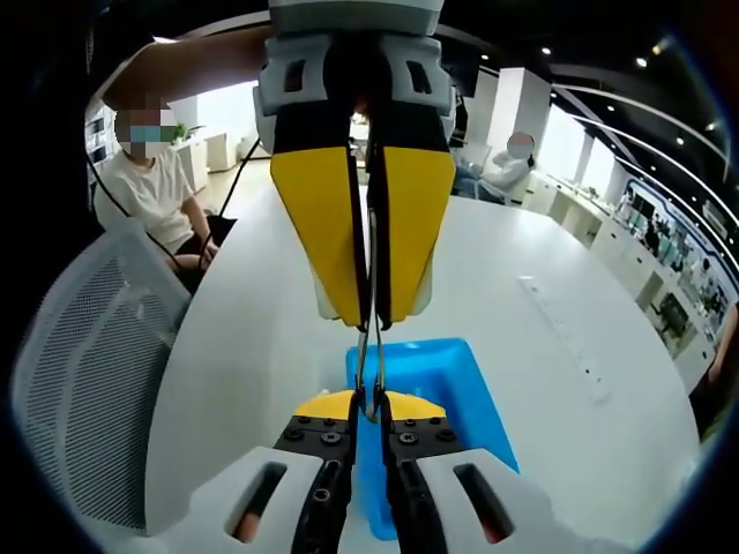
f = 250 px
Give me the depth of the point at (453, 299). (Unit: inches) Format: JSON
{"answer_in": 14.1}
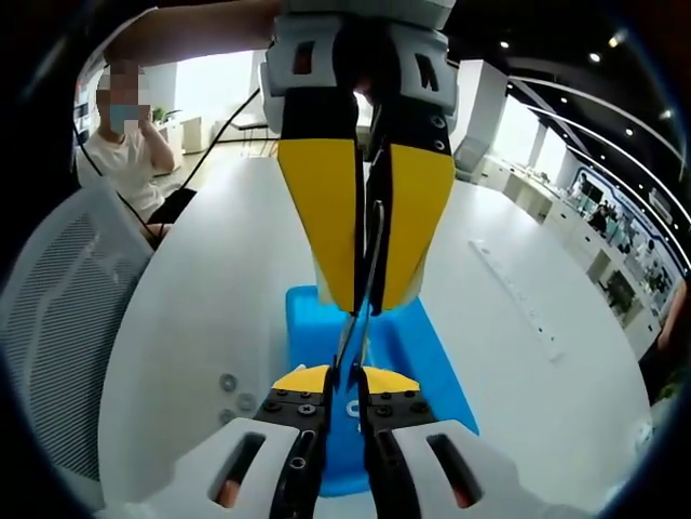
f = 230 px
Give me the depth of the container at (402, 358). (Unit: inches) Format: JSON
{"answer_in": 8.2}
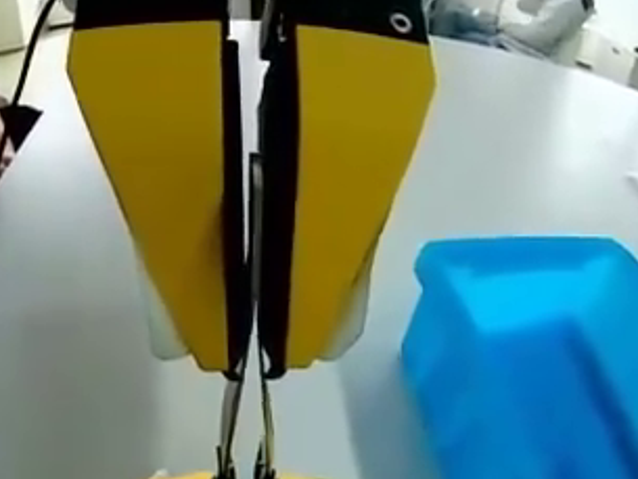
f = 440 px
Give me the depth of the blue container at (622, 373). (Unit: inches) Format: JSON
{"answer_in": 6.6}
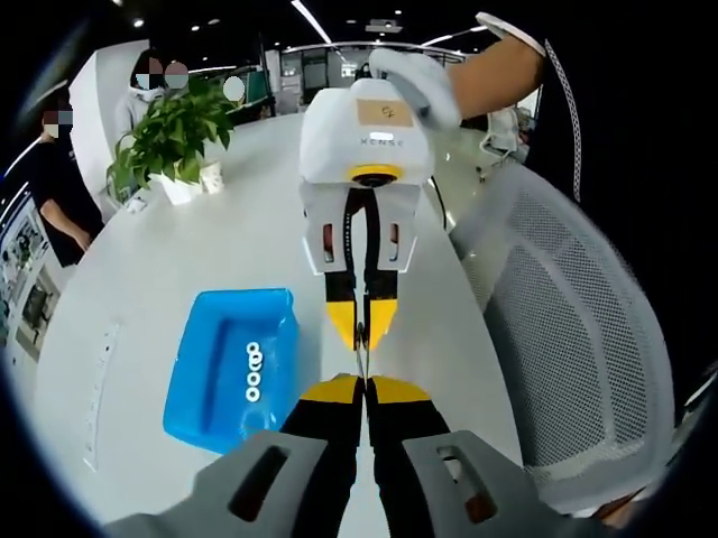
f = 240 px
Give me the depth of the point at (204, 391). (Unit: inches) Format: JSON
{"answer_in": 7.5}
